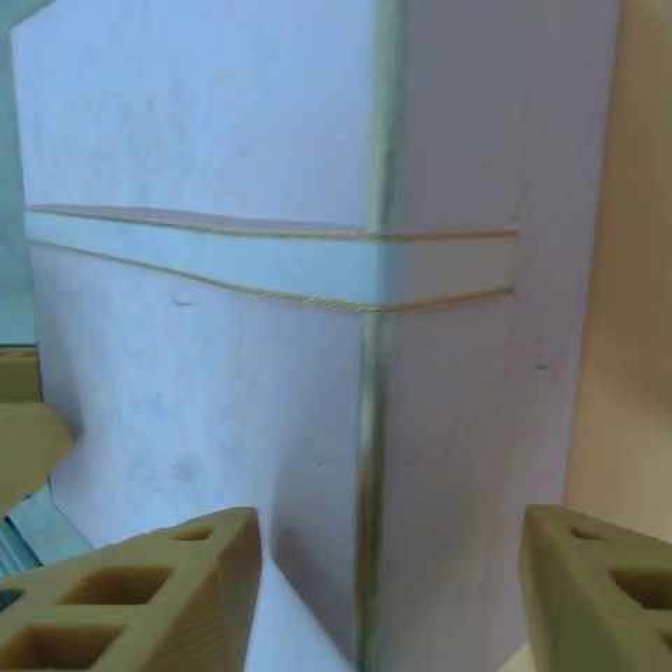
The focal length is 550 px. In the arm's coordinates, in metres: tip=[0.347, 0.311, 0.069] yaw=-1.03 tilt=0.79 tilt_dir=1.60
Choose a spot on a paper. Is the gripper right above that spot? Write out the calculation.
Paper: at (462, 392)
Where the gripper would land: (392, 531)
Gap right in the picture ≈ 0.012 m
Gap up in the picture ≈ 0.026 m
Picture right, in the arm's axes = (cos(yaw), sin(yaw)) = (cos(-1.03), sin(-1.03)) = (0.515, -0.857)
Picture up, in the arm's axes = (-sin(yaw), cos(yaw)) = (0.857, 0.515)
Move = gap right * picture right + gap up * picture up = 0.012 * (0.515, -0.857) + 0.026 * (0.857, 0.515) = (0.028, 0.003) m
Goal = tip + move = (0.347, 0.311) + (0.028, 0.003) = (0.375, 0.314) m
Length of the move = sqrt(0.028^2 + 0.003^2) = 0.028 m
Lined up (within 0.02 m)? 0.028 >= 0.02, so no
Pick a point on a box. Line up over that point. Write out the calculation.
Box: at (224, 322)
Where the gripper would land: (392, 531)
Gap right in the picture ≈ -0.023 m
Gap up in the picture ≈ 0.035 m
Picture right, in the arm's axes = (cos(yaw), sin(yaw)) = (cos(-1.03), sin(-1.03)) = (0.515, -0.857)
Picture up, in the arm's axes = (-sin(yaw), cos(yaw)) = (0.857, 0.515)
Move = gap right * picture right + gap up * picture up = -0.023 * (0.515, -0.857) + 0.035 * (0.857, 0.515) = (0.018, 0.038) m
Goal = tip + move = (0.347, 0.311) + (0.018, 0.038) = (0.365, 0.349) m
Length of the move = sqrt(0.018^2 + 0.038^2) = 0.042 m
Lined up before the move (within 0.02 m)? 0.042 >= 0.02, so no
